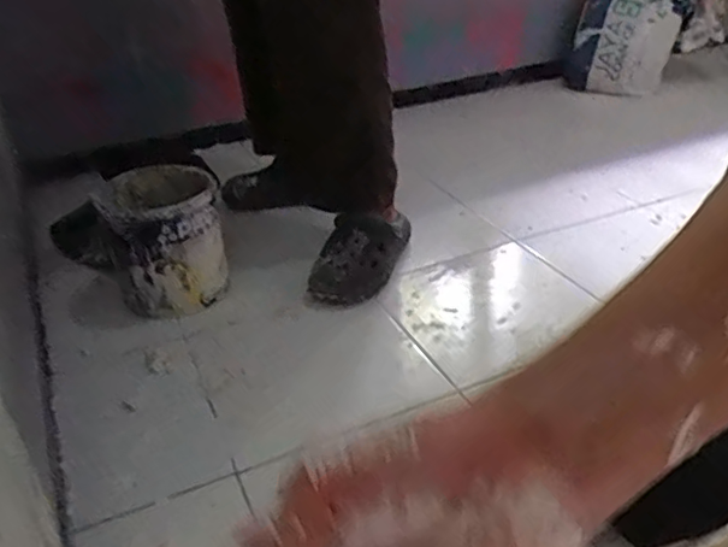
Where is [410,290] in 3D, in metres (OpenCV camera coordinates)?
(0.079, 0.029, 1.143)

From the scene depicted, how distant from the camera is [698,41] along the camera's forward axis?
2096mm

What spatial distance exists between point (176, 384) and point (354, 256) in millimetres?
383

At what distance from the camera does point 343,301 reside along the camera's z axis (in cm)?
110.0

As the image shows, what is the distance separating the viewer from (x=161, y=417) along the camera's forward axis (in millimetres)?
879

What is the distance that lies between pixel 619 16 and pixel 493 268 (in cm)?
117.8

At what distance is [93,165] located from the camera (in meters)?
1.547

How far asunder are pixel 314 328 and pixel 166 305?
0.247m

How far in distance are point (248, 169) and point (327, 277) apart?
506 mm

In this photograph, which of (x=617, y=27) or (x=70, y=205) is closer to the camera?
(x=70, y=205)

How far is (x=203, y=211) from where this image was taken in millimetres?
1095

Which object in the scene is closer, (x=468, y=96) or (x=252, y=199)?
(x=252, y=199)

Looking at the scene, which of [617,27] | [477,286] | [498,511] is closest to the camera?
[498,511]

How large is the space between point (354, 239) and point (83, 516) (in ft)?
1.976

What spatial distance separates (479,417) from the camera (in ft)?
0.662

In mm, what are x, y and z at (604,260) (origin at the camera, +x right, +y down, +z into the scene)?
(437, -23, 1232)

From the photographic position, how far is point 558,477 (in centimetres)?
18.7

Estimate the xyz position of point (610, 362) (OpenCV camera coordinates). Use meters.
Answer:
(0.078, 0.028, 0.214)

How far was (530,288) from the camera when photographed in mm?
1104

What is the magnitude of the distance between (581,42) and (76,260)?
5.291 ft

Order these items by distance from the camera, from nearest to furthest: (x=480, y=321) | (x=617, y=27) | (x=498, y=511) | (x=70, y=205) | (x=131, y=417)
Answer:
(x=498, y=511) → (x=131, y=417) → (x=480, y=321) → (x=70, y=205) → (x=617, y=27)

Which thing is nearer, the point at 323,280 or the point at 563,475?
the point at 563,475

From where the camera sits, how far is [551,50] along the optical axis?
219.3cm
